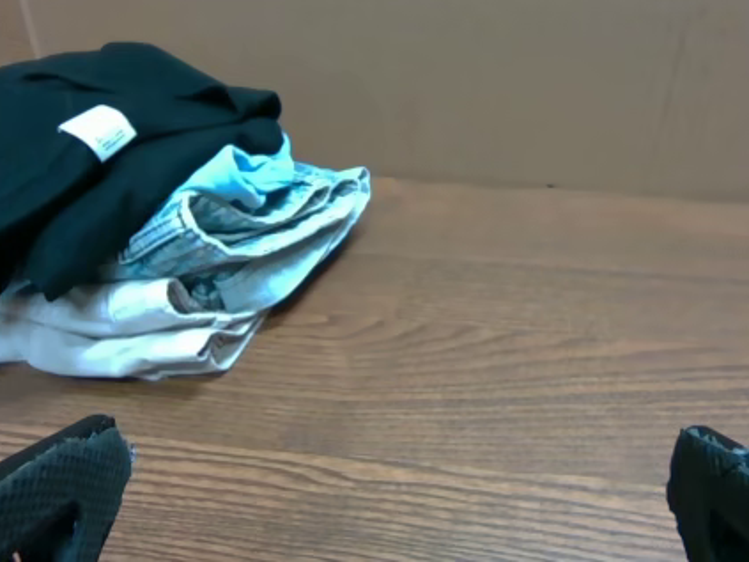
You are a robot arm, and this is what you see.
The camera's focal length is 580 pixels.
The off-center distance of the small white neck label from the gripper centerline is 6.6 inches left.
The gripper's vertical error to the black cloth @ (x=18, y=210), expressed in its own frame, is 1.4 inches down.
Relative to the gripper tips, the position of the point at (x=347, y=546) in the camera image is lower.
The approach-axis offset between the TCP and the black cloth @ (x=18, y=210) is 7.4 inches.
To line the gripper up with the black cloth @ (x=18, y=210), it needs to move 7.4 inches left.
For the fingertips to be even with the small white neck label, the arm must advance 9.5 inches.
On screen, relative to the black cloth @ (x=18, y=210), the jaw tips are lower.
